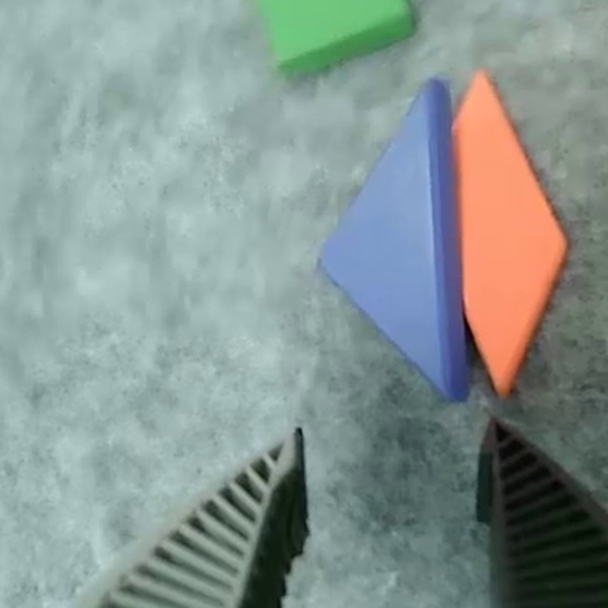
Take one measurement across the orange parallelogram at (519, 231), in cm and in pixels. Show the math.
Real size ≈ 1.9 cm
Edge pixels: (460, 235), (562, 229)
Size in the image = √((562 − 460)² + (235 − 229)²) = 102 px
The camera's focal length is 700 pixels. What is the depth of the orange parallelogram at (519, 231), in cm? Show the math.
Distance from the camera = focal length × real size / size in the image = 700 × 1.9 / 102 = 13.0 cm
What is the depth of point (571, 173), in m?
0.149
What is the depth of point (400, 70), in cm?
16.5
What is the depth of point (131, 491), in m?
0.153
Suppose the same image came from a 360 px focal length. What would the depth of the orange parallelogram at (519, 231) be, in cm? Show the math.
Distance from the camera = focal length × real size / size in the image = 360 × 1.9 / 102 = 6.7 cm
